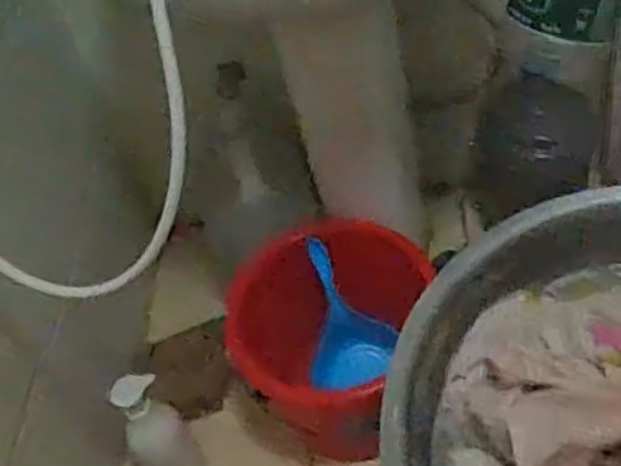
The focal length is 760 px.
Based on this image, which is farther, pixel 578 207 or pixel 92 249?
pixel 92 249

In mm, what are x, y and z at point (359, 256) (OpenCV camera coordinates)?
(81, 35, 1204)

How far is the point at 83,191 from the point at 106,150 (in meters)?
0.07

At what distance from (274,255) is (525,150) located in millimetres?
490

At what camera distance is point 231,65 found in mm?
1214

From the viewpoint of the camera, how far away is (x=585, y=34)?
3.503ft

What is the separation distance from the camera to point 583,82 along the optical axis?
49.94 inches

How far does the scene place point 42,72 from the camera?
1.10 metres

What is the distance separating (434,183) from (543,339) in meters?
0.76

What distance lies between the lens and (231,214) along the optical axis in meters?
1.35

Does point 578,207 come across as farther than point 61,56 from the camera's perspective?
No

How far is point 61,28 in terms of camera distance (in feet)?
3.69

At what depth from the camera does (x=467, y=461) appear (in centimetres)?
63.2

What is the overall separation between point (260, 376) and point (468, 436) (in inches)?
24.00

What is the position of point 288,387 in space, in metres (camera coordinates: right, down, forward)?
(-0.028, 0.235, 1.230)

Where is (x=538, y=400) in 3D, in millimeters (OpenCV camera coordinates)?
(166, 120, 550)

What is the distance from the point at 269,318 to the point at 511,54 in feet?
1.95

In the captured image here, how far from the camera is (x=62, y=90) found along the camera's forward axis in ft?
3.73

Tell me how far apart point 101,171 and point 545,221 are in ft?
2.48

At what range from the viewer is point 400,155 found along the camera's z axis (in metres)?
1.31
